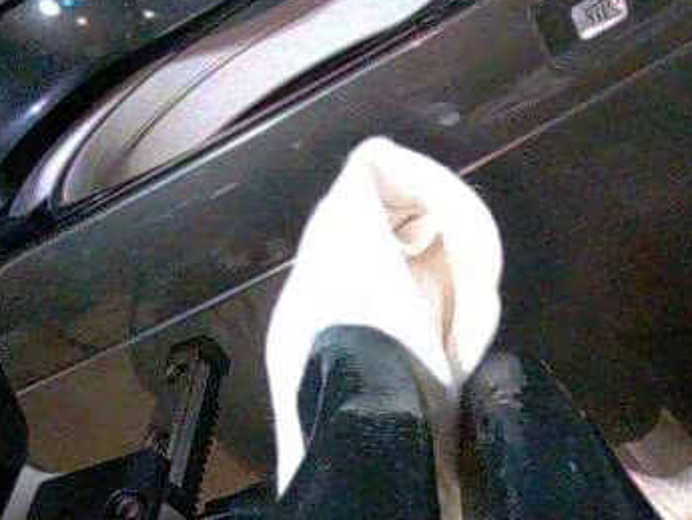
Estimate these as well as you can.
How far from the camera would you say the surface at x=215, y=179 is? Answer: About 30 cm.
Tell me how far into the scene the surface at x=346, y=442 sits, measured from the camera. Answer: Close to 7 cm.
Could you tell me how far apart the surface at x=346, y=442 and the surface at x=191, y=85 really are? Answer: Best guess: 77 cm.
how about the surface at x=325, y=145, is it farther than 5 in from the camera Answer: yes
